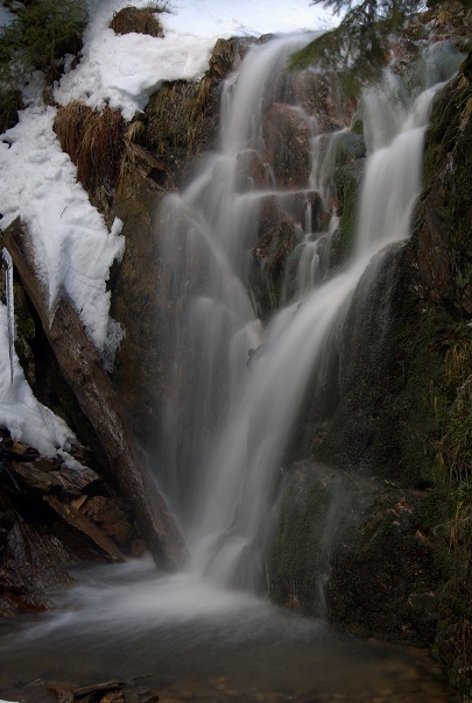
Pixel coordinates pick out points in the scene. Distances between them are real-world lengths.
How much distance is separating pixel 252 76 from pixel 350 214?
2.71 meters

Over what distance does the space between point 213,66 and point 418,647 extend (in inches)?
274

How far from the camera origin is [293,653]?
5079mm

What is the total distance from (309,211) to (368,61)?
2.49 meters

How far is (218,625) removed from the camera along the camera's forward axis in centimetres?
567

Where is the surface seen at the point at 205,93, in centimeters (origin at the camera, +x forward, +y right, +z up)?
(901, -35, 300)

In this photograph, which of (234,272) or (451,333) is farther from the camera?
(234,272)

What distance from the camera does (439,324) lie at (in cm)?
566

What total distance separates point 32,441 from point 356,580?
3665 millimetres

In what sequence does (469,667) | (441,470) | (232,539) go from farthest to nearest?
(232,539) → (441,470) → (469,667)

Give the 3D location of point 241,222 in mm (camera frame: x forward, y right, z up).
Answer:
(8068, 62, 1343)

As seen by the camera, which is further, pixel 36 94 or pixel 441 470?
pixel 36 94

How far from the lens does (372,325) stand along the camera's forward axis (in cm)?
594

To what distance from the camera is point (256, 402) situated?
696cm

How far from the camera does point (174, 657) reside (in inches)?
204

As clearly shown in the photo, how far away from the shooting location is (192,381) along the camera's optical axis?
775cm

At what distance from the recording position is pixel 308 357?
6.54m

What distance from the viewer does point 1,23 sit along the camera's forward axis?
10980mm

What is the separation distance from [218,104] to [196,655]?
6.22m

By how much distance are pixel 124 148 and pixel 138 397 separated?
300 centimetres

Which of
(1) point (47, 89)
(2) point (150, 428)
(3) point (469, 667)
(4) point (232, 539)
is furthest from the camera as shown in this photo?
(1) point (47, 89)

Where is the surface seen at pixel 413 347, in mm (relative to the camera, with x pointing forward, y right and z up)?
(5740, 1320, 30)

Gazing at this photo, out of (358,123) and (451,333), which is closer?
(451,333)
